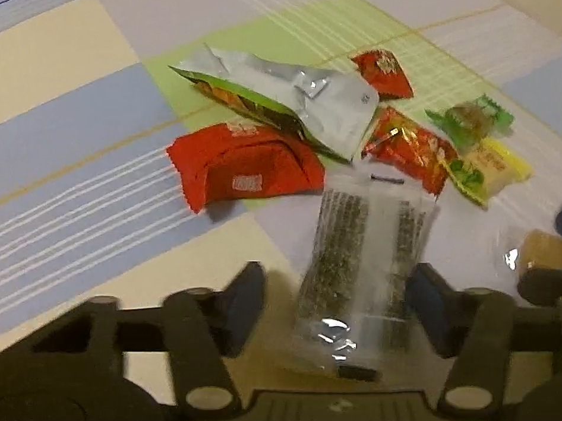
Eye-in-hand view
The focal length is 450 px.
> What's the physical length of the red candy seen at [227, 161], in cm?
6.2 cm.
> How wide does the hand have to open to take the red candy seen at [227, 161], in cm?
3.6 cm.
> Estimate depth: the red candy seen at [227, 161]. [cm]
18.7 cm.
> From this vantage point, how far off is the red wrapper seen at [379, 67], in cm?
24.9 cm.
